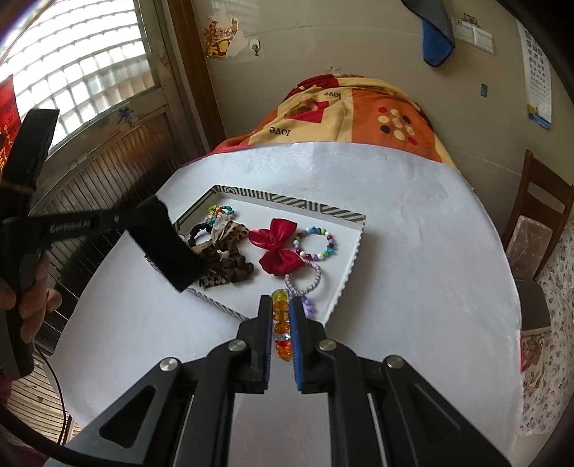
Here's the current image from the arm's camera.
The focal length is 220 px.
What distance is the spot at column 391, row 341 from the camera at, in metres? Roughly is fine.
Roughly 0.24 m.

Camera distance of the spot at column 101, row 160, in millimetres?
Somewhere near 437 mm.

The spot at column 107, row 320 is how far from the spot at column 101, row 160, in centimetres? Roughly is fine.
About 44 cm apart.

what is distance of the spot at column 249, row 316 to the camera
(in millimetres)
291 mm from the camera.

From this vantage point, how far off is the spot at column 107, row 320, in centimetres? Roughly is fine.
Around 31 cm.

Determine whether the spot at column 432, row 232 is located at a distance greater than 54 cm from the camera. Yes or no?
no

